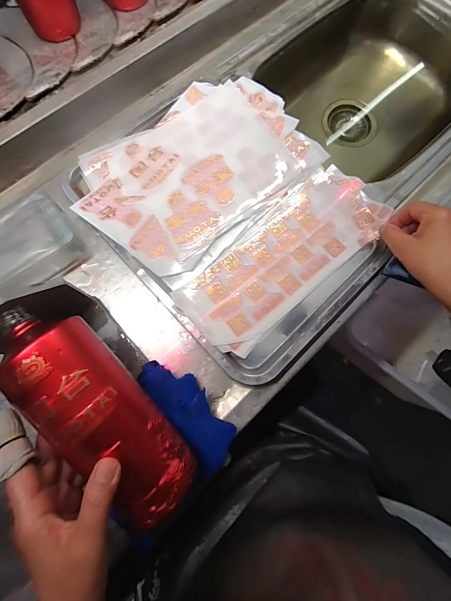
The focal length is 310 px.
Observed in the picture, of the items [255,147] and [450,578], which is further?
[255,147]

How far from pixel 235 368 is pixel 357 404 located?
36.05 inches

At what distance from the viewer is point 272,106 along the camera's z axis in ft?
1.442

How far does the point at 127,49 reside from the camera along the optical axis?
45.7 cm

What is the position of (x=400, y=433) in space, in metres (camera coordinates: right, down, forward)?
(0.592, 0.448, 1.095)

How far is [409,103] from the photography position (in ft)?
1.929

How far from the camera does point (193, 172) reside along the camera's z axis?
17.07 inches

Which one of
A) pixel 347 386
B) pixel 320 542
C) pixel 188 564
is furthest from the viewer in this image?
pixel 347 386

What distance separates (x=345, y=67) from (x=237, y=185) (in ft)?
1.354

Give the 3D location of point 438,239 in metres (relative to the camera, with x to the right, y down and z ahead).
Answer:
(0.228, -0.067, 0.335)

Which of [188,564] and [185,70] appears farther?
[185,70]

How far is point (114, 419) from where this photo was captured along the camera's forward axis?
0.263 m

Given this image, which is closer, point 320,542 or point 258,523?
point 320,542

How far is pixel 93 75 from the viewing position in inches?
17.35

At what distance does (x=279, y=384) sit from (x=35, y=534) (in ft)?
0.856

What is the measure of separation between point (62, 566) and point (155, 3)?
0.717m

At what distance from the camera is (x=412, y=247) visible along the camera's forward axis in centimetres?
34.9

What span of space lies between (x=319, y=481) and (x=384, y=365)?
0.626m

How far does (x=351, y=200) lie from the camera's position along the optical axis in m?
0.423

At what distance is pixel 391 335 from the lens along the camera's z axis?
1162 mm

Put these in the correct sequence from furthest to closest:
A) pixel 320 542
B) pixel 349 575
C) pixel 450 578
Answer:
pixel 320 542 > pixel 349 575 > pixel 450 578

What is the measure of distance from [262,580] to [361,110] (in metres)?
0.729

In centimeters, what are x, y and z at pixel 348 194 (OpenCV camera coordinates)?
(16.9, -14.8, 42.3)
